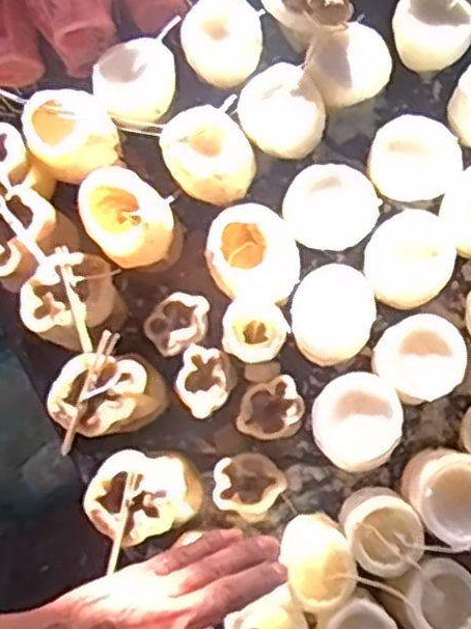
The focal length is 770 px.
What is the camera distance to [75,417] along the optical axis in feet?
1.96

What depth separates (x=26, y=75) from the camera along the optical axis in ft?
2.32

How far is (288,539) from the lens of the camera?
0.58 meters

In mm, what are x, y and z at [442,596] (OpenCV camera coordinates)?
(139, 186, 532)

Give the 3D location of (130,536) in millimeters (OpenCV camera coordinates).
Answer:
(-72, 153, 584)

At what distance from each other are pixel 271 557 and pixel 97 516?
14.2cm

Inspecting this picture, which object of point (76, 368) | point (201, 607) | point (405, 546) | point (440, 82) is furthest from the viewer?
point (440, 82)

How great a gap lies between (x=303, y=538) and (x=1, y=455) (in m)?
0.69

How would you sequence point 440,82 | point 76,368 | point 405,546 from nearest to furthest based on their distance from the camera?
point 405,546 → point 76,368 → point 440,82

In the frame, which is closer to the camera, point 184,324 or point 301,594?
point 301,594

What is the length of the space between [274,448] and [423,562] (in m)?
0.16

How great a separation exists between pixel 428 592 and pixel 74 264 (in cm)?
35.0

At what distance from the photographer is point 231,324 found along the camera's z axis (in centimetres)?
57.5

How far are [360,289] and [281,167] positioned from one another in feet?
0.53

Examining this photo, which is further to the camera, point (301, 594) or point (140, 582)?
point (301, 594)

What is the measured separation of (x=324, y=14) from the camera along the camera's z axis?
2.000 ft

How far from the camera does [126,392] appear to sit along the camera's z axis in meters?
0.59

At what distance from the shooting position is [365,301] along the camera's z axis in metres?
0.58

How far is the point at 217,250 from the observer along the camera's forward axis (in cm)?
60.4

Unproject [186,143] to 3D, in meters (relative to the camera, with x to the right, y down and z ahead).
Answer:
(-0.039, -0.137, 0.614)

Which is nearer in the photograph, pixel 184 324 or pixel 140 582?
pixel 140 582

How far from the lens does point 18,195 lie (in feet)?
2.05

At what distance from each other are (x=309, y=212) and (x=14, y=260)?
231 mm
